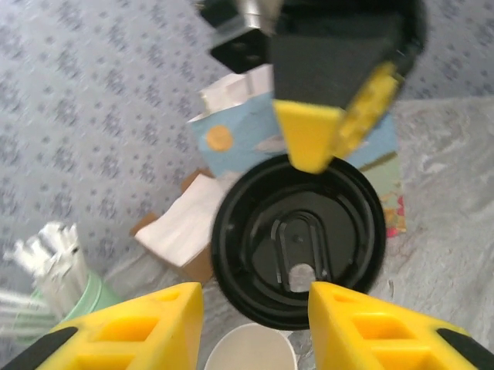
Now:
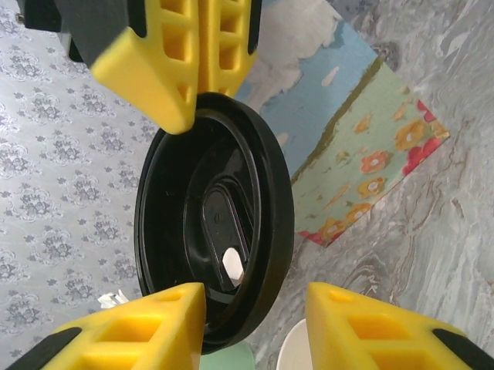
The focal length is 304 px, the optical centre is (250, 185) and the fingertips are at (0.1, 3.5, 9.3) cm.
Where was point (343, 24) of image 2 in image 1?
[386, 115]
